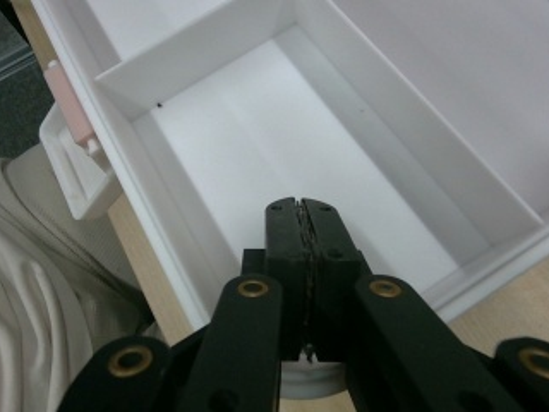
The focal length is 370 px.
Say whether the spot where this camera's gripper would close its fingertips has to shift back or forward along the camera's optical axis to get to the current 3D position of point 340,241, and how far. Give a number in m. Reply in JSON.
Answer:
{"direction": "back", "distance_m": 0.028}

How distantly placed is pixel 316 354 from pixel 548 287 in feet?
0.589

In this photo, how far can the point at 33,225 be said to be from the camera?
0.315 meters

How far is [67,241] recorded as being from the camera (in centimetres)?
32.0

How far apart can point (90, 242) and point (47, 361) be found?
109mm

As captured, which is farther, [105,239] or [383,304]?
[105,239]

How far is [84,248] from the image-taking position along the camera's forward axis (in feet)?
1.067

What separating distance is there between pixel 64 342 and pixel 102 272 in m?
0.079

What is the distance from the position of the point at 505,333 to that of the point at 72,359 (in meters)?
0.277

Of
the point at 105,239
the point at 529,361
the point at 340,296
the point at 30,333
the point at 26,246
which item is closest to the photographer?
the point at 529,361

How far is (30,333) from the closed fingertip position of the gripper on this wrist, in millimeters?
235

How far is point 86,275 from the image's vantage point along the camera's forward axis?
315 millimetres

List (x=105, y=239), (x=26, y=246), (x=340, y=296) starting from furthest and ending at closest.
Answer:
(x=105, y=239), (x=26, y=246), (x=340, y=296)

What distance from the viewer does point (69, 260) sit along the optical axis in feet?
1.034

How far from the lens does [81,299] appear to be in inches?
11.61

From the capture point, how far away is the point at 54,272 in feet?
0.951

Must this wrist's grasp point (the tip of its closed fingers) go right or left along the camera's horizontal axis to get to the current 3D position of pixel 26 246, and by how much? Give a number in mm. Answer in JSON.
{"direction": "left", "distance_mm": 209}

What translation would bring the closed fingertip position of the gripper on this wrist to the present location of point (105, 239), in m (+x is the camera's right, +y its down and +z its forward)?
(-0.159, 0.022, 0.220)

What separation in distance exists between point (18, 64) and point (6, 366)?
115.3 centimetres

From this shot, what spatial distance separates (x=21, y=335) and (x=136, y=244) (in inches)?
4.23

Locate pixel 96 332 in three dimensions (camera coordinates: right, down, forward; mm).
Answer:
(-143, 101, 293)

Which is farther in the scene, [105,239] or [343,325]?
[105,239]

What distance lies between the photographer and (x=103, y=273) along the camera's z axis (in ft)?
1.077

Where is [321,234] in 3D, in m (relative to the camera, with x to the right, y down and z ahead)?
(0.011, 0.007, 0.087)

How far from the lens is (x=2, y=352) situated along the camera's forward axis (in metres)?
0.234

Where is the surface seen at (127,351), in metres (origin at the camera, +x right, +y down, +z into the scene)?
(-0.023, 0.023, 0.058)

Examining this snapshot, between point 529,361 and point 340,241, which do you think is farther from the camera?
point 340,241
